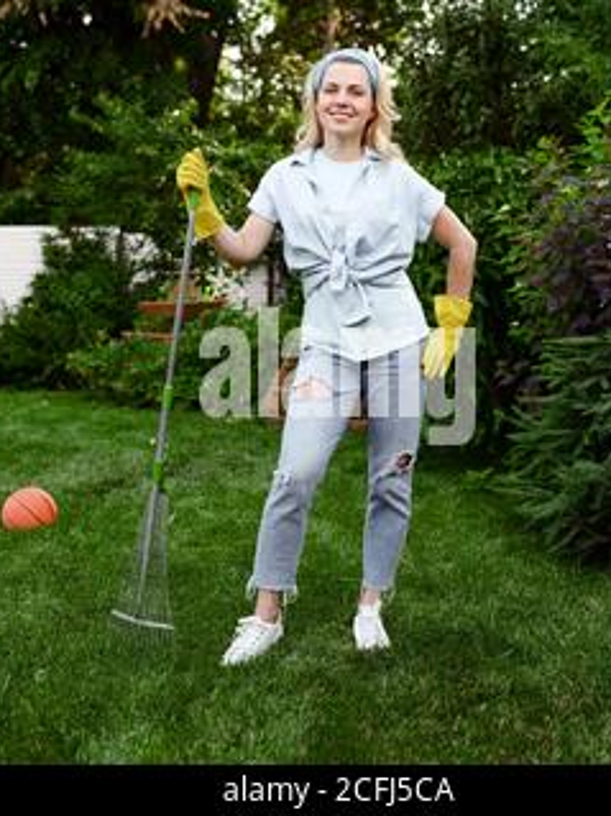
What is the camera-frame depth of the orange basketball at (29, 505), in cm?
525.0
